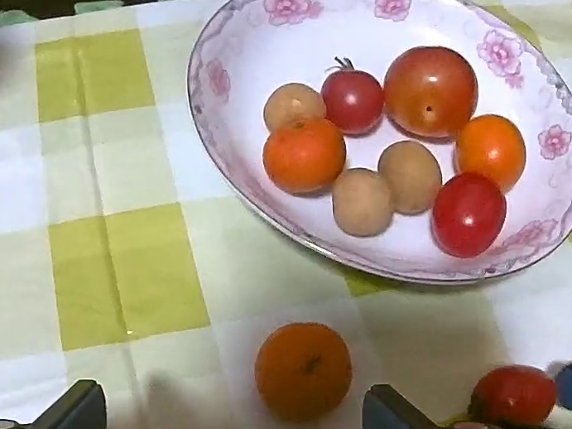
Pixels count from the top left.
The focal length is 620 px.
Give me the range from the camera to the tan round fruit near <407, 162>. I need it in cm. Approximately 24.0 centimeters.
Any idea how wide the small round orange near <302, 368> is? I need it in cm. I'd estimate 3.2 centimeters.
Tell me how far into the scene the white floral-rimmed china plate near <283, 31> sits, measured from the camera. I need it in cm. Roughly 29.6 centimeters from the viewpoint.
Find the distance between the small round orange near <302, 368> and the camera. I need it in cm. The small round orange near <302, 368> sits about 19.8 centimeters away.
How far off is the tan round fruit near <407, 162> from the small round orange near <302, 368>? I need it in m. My estimate is 0.097 meters.
